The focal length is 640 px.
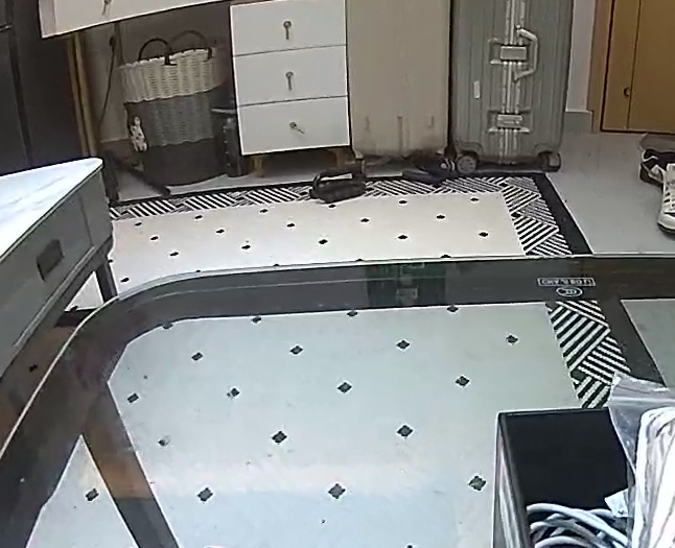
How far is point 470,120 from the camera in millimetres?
1853

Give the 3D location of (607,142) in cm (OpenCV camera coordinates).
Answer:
(94.8, -50.2, 215.2)

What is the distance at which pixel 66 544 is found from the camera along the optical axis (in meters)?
0.31

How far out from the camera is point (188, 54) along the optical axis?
1884 millimetres

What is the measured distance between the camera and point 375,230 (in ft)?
5.25

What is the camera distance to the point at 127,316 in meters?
0.47

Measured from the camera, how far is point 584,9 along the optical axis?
2.09 m

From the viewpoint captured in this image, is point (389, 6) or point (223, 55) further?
point (223, 55)

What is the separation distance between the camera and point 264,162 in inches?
81.66

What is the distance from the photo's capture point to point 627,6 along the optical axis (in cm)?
205.0

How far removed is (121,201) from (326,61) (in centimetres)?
78.3

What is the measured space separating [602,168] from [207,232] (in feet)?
3.98

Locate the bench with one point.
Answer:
(342, 342)

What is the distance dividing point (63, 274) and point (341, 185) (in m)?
0.94

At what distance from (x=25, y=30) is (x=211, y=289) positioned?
183.6 centimetres

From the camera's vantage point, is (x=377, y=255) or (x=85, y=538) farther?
(x=377, y=255)

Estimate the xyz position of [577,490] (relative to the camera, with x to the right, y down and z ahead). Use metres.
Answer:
(0.085, 0.078, 0.210)

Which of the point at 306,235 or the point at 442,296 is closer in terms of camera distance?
the point at 442,296
